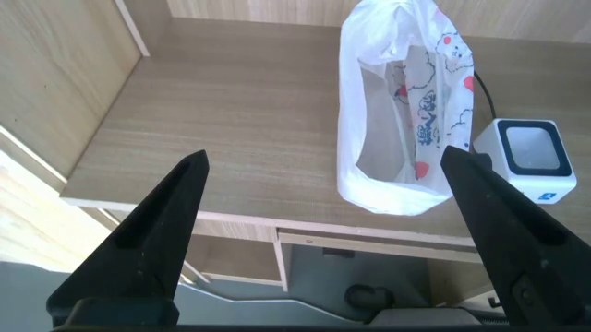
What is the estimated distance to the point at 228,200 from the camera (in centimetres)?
44.0

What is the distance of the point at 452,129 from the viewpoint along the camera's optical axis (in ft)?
1.30

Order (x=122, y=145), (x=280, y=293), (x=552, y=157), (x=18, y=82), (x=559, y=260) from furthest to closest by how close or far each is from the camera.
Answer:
(x=280, y=293) → (x=122, y=145) → (x=552, y=157) → (x=18, y=82) → (x=559, y=260)

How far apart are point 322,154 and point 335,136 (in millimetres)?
43

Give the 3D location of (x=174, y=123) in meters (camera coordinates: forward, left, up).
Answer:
(0.518, 0.204, 0.082)

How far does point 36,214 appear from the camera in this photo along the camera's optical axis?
1.815ft

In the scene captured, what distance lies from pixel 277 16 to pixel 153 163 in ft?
1.36

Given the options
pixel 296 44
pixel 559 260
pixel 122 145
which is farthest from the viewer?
pixel 296 44

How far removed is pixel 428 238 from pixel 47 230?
2.418 ft

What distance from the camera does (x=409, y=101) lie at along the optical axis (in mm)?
514

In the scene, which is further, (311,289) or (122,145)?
(311,289)

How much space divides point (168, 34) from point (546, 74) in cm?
77.6

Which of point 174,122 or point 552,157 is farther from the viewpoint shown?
point 174,122

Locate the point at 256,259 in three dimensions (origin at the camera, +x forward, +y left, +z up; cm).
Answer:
(97.9, 12.1, -28.3)

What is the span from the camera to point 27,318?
1.01 metres

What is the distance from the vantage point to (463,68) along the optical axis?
0.43 meters

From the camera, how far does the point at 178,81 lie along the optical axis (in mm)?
573

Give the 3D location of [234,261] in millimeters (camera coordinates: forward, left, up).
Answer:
(974, 192, -287)

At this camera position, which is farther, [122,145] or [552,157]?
[122,145]

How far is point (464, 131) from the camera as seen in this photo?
386mm

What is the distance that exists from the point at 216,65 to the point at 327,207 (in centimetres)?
36.8

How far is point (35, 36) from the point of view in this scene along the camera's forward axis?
39.3 cm

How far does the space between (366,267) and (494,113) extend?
721 mm
